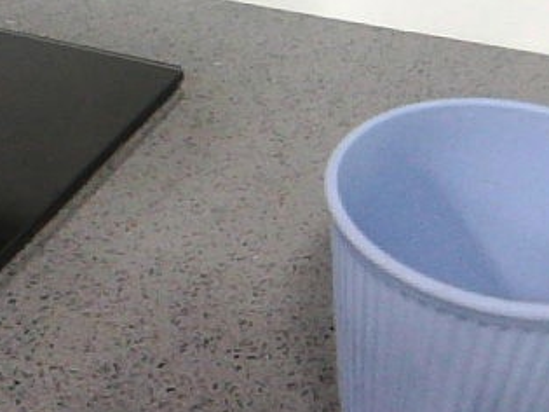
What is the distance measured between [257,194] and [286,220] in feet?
0.07

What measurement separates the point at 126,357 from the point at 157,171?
11.6 centimetres

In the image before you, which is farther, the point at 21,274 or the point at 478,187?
the point at 21,274

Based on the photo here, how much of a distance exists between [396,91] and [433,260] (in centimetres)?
21.3

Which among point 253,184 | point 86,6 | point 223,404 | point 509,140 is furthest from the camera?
point 86,6

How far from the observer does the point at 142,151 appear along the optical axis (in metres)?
0.40

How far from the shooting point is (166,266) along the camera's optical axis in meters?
0.34

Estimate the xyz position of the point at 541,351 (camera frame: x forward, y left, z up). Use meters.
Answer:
(0.173, -0.054, -0.029)

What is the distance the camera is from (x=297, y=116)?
0.43 metres

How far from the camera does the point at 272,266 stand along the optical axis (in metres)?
0.34

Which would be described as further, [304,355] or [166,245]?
[166,245]

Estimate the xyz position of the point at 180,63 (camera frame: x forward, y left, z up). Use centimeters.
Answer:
(47.3, 5.2, 7.8)

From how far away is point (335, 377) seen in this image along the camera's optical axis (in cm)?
29.0

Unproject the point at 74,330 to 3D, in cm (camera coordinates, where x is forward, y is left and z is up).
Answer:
(30.5, 7.3, -4.5)

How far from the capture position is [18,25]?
19.81 inches

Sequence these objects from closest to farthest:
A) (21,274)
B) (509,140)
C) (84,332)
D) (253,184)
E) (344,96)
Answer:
(509,140)
(84,332)
(21,274)
(253,184)
(344,96)

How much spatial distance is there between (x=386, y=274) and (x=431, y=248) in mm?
77

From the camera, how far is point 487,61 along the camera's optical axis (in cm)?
47.3

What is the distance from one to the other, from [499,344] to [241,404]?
0.415 feet

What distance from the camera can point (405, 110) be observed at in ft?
0.74

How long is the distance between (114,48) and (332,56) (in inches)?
4.83

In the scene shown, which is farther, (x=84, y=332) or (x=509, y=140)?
(x=84, y=332)

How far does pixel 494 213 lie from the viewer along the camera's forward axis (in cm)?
23.8
